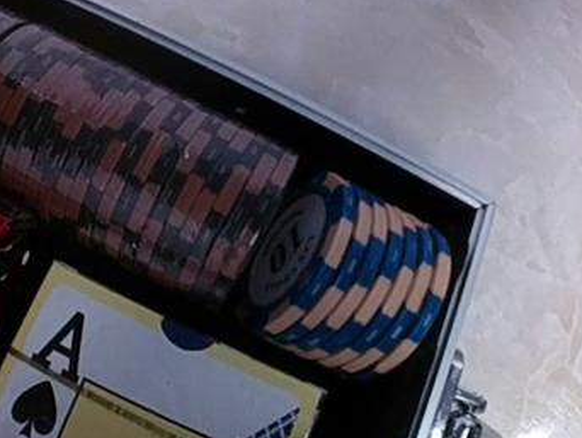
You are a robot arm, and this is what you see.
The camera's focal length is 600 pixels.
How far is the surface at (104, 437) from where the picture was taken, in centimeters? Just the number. 11.1
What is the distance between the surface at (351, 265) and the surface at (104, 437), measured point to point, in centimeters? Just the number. 6.0
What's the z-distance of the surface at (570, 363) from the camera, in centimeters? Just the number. 16.7
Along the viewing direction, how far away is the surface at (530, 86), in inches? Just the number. 7.9
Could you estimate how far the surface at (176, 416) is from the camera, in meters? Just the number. 0.115
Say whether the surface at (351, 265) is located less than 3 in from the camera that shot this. no
